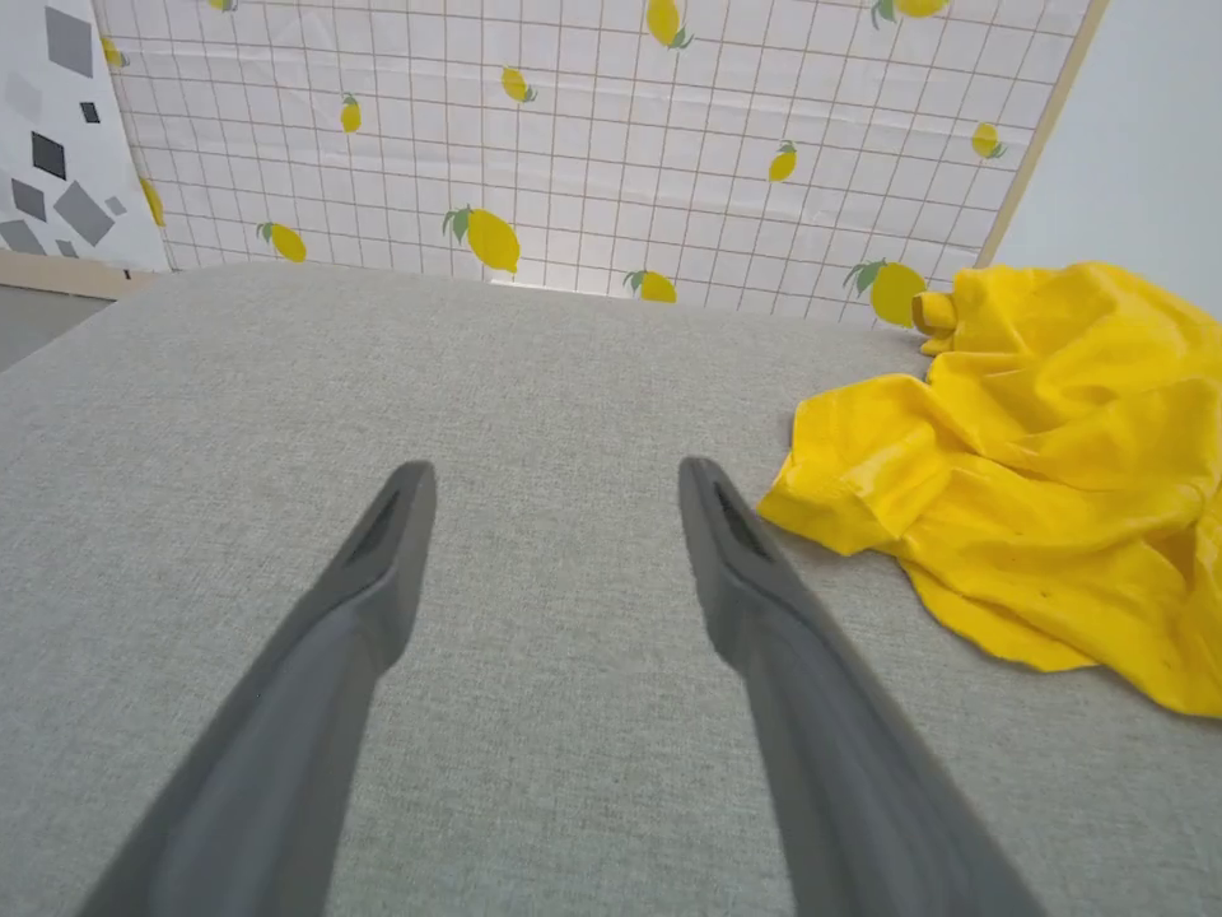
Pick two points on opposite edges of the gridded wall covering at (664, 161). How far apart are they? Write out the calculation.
Actual size ≈ 123.0 cm
Opposite edges: (138, 161), (1022, 161)
Size in pixels = 1022 - 138 = 884 px
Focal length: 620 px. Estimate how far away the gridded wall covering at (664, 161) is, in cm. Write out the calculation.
Distance from the camera = focal length × actual size / size in pixels = 620 × 123.0 / 884 = 86.3 cm
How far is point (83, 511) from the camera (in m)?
0.240
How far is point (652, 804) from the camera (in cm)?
16.4
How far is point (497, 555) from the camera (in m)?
0.226
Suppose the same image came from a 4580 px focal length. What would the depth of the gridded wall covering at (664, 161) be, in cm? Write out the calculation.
Distance from the camera = focal length × actual size / size in pixels = 4580 × 123.0 / 884 = 637.3 cm
